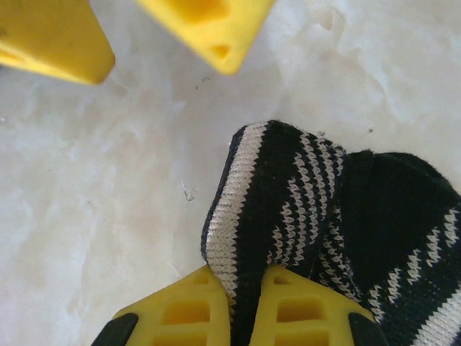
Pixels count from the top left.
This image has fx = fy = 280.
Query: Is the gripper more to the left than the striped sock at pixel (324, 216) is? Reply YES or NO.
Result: YES.
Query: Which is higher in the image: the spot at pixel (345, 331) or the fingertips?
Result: The fingertips.
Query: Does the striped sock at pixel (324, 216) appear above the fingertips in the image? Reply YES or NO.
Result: YES.
